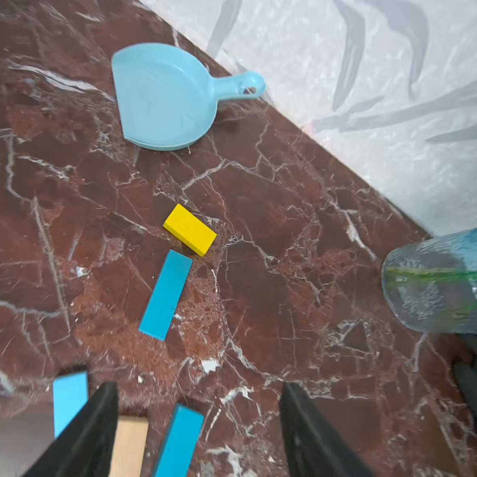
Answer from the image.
Input: does the gripper need to shift left to line up with the short yellow block at pixel (183, 224)
Return a boolean.
Output: True
Input: Which way is the light-blue block at pixel (164, 299) from the gripper, left or right?
Output: Left
Input: gripper pushed 35 centimeters where it points... still short of the light-blue block at pixel (164, 299)? Return a boolean.
Output: False
Input: Measured only along the gripper's pointing direction, how far away from the fingertips is the short yellow block at pixel (183, 224)? (in cm)
Output: ~23 centimeters
